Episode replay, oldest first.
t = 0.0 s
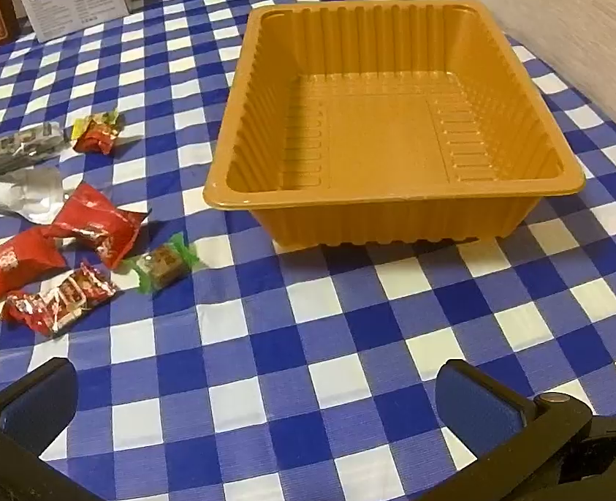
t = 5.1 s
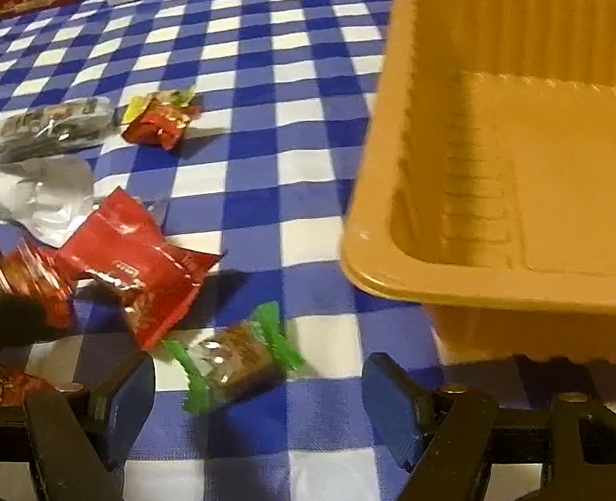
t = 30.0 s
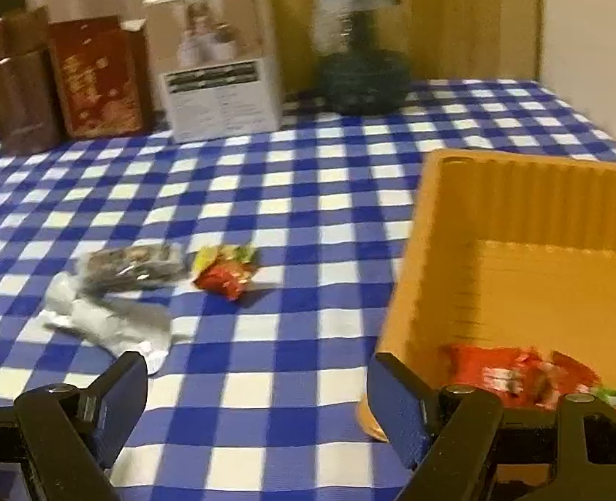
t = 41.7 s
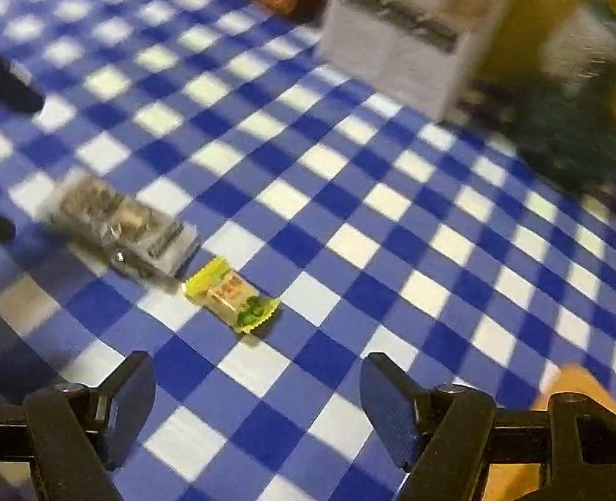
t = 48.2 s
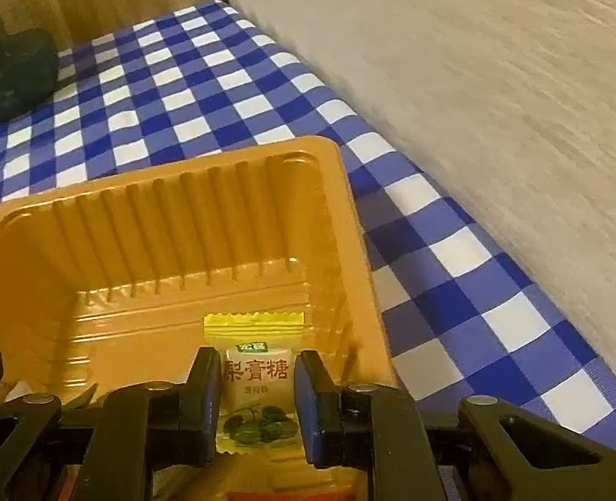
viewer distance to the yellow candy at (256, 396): 13.9 cm
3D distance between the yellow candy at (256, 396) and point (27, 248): 23.0 cm
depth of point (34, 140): 47.6 cm
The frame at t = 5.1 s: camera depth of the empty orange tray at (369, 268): 13.6 cm
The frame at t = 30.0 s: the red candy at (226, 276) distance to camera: 38.3 cm
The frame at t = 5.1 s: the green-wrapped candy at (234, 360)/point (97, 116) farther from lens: Point (97, 116)
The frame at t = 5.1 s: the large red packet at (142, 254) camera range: 20.7 cm
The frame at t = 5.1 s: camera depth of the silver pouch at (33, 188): 26.3 cm
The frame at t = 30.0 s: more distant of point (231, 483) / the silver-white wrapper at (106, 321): The silver-white wrapper at (106, 321)
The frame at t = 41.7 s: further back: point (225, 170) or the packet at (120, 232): Point (225, 170)
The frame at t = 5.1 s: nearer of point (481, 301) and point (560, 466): Point (560, 466)
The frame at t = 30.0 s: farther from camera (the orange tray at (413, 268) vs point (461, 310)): Point (461, 310)
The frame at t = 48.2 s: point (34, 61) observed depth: 49.1 cm
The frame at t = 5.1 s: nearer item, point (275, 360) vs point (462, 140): Point (275, 360)
